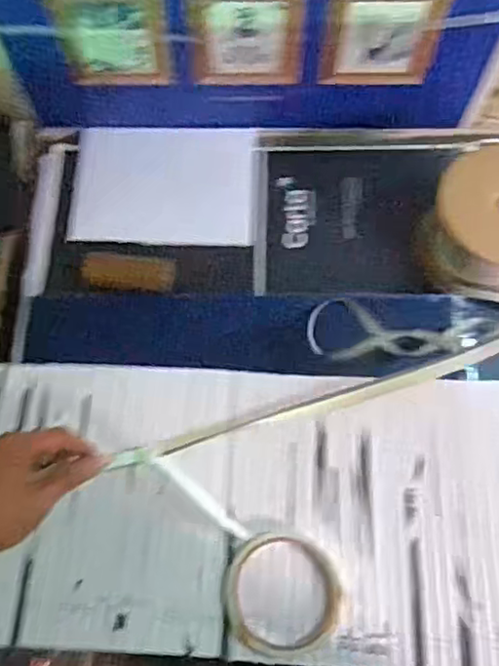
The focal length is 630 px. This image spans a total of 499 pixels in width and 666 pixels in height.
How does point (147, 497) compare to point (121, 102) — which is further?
point (121, 102)

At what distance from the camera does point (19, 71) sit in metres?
0.785

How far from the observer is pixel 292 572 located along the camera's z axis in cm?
52.1

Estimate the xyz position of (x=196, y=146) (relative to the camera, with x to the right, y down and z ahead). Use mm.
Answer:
(-74, -259, 870)

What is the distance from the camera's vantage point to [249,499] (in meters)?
0.541

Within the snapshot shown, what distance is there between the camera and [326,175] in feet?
2.763

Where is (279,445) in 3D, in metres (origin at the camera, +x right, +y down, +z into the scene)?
(0.025, 0.096, 0.547)

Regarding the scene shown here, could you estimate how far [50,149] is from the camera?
858 mm

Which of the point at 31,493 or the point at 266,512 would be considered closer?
the point at 31,493

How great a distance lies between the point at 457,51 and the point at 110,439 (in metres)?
0.586

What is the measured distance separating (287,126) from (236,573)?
1.983 feet

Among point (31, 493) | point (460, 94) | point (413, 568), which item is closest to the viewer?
point (31, 493)

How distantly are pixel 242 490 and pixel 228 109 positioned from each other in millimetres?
537

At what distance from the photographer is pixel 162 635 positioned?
50.3 centimetres

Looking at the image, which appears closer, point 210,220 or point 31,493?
point 31,493

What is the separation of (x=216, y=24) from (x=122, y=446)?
18.56 inches

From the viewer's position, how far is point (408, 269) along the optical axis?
2.576 feet

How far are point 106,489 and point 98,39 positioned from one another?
0.506 meters

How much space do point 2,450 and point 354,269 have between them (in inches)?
19.26

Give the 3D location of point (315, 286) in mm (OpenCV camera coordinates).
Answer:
(82, -59, 789)

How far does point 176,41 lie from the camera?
0.726 meters

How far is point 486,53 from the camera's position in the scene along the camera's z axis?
2.411 ft

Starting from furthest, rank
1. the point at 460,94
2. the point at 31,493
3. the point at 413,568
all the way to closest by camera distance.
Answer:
the point at 460,94 → the point at 413,568 → the point at 31,493
